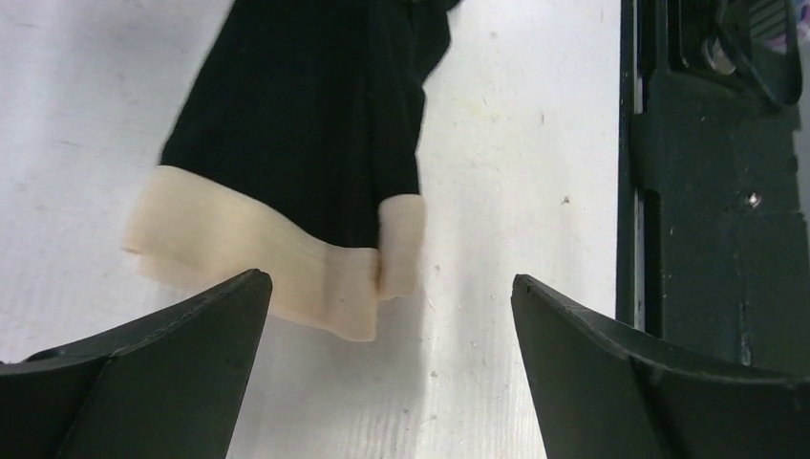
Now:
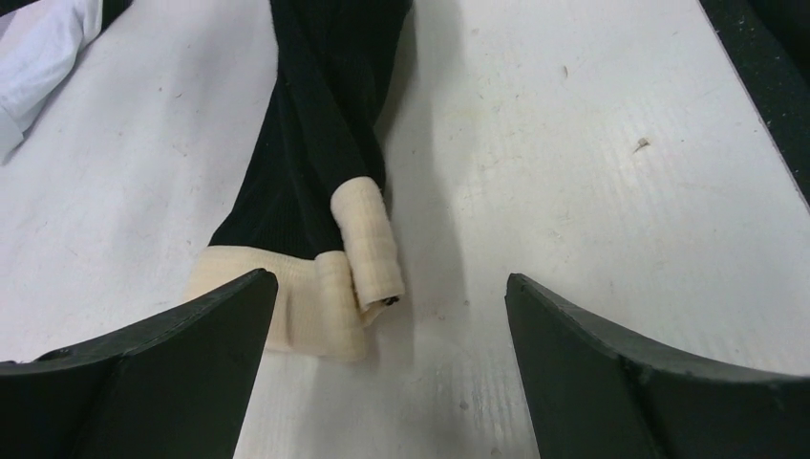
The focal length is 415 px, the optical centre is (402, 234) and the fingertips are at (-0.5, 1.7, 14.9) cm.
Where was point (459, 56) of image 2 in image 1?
[478, 52]
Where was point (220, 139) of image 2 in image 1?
out of view
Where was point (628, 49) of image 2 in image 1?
[579, 128]
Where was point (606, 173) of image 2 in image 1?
[543, 210]
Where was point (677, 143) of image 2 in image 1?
[581, 210]
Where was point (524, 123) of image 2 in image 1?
[507, 144]
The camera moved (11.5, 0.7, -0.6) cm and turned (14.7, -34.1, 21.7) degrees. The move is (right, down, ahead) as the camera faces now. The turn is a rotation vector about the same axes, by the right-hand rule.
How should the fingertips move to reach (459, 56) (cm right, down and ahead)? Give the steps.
Same point in image 1: (478, 52)
Lens distortion: small
Corrected for the turn = (478, 52) rotated by (-14.7, 34.1, -21.7) degrees = (696, 67)
Parallax in x = 696 − 459 = 237 px
Pixels from centre = 696 − 402 = 294 px
Depth = (focal length × move right − pixels from centre × move ahead) ÷ parallax = (415 × 11.5 − 294 × (-0.6)) ÷ 237 = (4772.5 − (-176.4)) ÷ 237 = 4948.9 ÷ 237 = 20.9 cm
Right of the camera = (x − centre x) × depth ÷ focal length = (459 − 402) × 20.9 ÷ 415 = 2.9 cm
Down from the camera = (y − centre y) × depth ÷ focal length = (56 − 234) × 20.9 ÷ 415 = -9.0 cm
From the fingertips = (right, down, depth) − fingertips = (2.9, -9.0, 20.9) − (-0.5, 1.7, 14.9) = (3.4, -10.7, 6.0) cm
Would closing now pinch that exact spot? no
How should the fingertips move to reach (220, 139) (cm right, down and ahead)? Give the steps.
Same point in image 1: out of view, so can't triangulate
Estimated depth ≈ 26.3 cm
Right of the camera ≈ -11.7 cm
Down from the camera ≈ -6.1 cm
From the fingertips = (right, down, depth) − fingertips = (-11.7, -6.1, 26.3) − (-0.5, 1.7, 14.9) = (-11.2, -7.8, 11.4) cm
Would closing now pinch that exact spot? no
